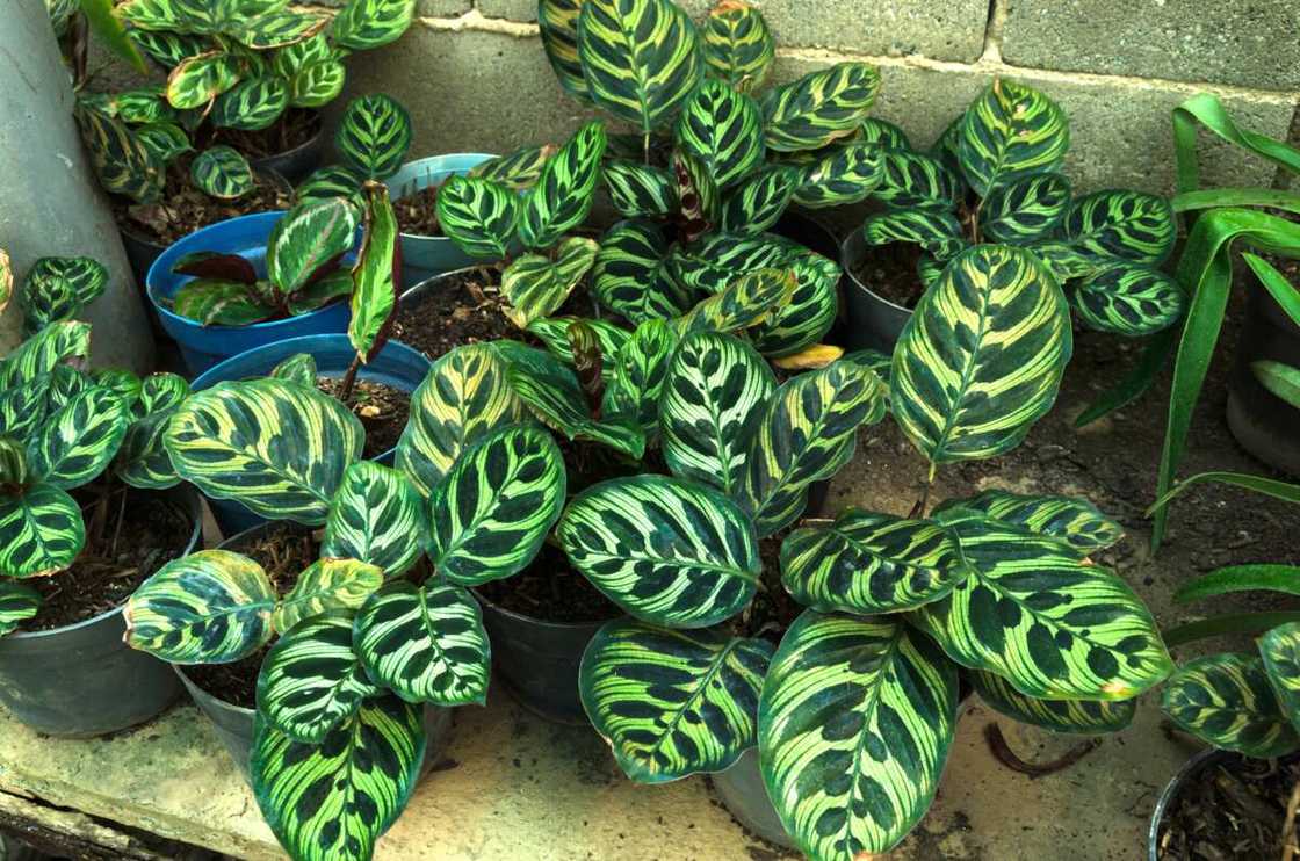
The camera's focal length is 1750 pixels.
Q: Which object lies further away from the lens, the black plastic pot at <867, 304> or the leaf with light green stripe at <1044, 616>?
A: the black plastic pot
Q: I need to know which of the plant pot at <242, 716> and the potted plant at <1008, 211> is farther from the camera.
A: the potted plant
Q: Need depth of the blue plastic pot at <327, 366> from the camera.
A: about 45.5 inches
Q: At what distance from the camera does the dark green leaf with light stripes at <982, 355> appear?
A: about 35.4 inches
Q: Which is further into the scene, the surface at <943, 55> or the surface at <813, 433>?
A: the surface at <943, 55>
Q: How far is the surface at <1025, 402> from where the picture was taken?
A: about 35.3 inches
Q: What distance is the surface at <777, 415> from the camera at?
A: about 36.1 inches
